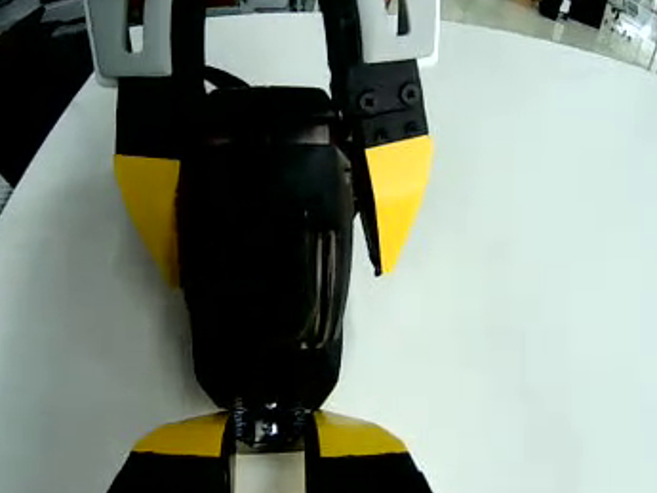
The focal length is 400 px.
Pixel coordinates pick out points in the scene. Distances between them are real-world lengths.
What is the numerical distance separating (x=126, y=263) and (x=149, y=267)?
0.039 feet

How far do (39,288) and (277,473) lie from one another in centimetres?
13.4

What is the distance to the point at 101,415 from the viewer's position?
0.399 feet

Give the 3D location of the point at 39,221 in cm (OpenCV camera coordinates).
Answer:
(-15.4, -1.2, 17.7)

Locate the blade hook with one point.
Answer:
[273, 421]

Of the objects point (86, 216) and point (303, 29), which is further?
point (303, 29)

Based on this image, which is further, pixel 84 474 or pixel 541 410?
pixel 541 410

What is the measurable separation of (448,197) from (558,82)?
269mm

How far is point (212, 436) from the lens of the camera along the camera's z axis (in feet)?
0.29

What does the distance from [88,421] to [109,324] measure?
4.3 centimetres

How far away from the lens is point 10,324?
0.14 meters

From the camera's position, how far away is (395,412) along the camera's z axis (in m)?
0.14

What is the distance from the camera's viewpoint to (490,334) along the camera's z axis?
6.32 inches

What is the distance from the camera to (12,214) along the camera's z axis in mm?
179

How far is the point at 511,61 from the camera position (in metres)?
0.37

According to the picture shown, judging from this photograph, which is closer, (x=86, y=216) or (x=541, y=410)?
(x=541, y=410)

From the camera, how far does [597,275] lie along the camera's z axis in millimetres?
187

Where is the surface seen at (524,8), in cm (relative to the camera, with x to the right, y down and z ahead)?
(208.8, -229.5, 320.7)
